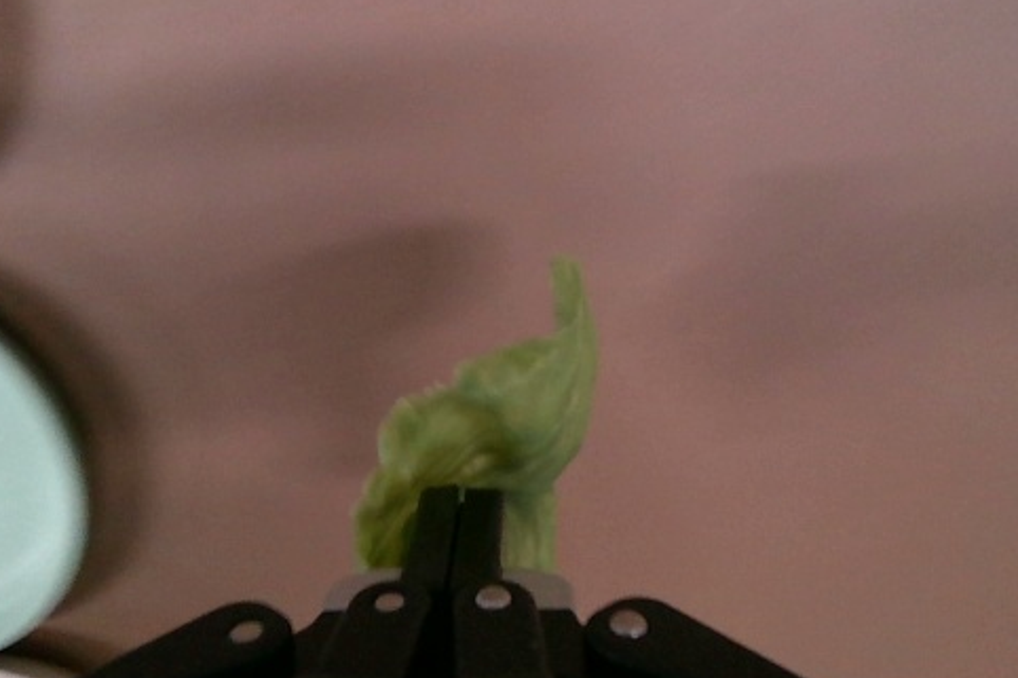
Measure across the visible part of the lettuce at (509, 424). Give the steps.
Actual size ~ 3.7 cm
Endpoints: (401, 399), (582, 442)
Size in pixels = sqrt((582 - 401)**2 + (442 - 399)**2) = 186 px
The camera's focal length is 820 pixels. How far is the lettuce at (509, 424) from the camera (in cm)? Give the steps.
Distance from the camera = focal length * actual size / size in pixels = 820 * 3.7 / 186 = 16.3 cm
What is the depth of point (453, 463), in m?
0.156
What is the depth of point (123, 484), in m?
0.361
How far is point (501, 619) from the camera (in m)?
0.111
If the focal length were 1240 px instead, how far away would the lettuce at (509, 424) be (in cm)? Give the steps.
Distance from the camera = focal length * actual size / size in pixels = 1240 * 3.7 / 186 = 24.7 cm
